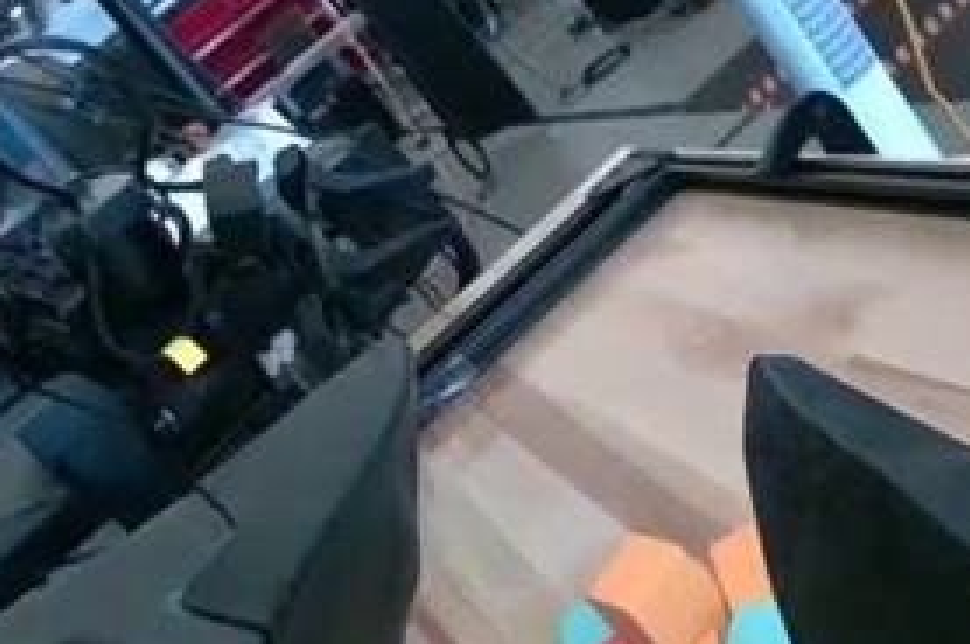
Along the viewing direction, how far away is the orange block seen at (653, 593)?
Seen from the camera, the orange block seen at (653, 593) lies at a depth of 0.388 metres.
I'm about to grab the orange block seen at (653, 593). How wide is it?
The orange block seen at (653, 593) is approximately 0.039 metres in width.
